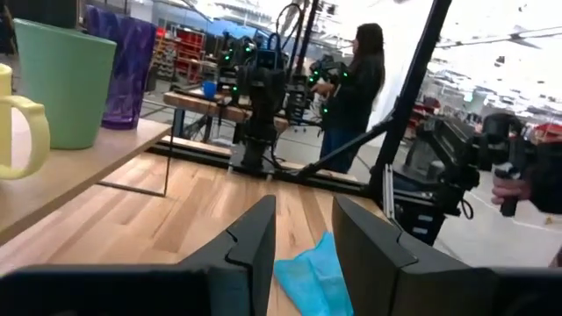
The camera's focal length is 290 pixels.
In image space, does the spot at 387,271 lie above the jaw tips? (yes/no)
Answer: No
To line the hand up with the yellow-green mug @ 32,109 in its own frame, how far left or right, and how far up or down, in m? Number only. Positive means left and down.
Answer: 0.180, -0.023
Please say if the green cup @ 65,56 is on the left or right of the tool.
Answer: left
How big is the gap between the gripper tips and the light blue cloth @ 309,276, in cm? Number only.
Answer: 34.1
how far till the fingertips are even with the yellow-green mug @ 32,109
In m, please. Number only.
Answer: 0.093
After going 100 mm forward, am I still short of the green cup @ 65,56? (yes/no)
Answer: Yes
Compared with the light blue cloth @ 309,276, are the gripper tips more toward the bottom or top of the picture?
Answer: Top
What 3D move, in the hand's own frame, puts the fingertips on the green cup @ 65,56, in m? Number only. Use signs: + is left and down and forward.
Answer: 0.226, -0.057, 0.199
